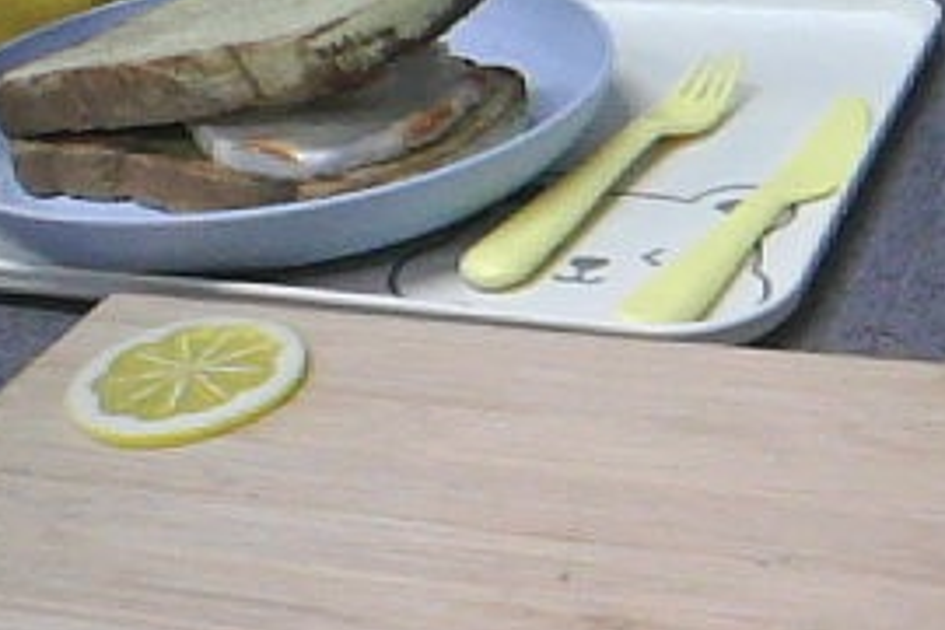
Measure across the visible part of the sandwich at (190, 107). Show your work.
Real size: about 13.7 cm
Opposite edges: (12, 152), (444, 45)
Size in the image = sqrt((444 - 12)^2 + (152 - 45)^2) = 445 px
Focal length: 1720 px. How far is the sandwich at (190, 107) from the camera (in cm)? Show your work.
Depth = focal length * real size / size in the image = 1720 * 13.7 / 445 = 53.0 cm
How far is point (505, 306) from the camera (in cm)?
48.9
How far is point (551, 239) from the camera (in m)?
0.511
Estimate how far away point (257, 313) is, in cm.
46.7
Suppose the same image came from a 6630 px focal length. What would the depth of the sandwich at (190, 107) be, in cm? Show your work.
Depth = focal length * real size / size in the image = 6630 * 13.7 / 445 = 204.1 cm
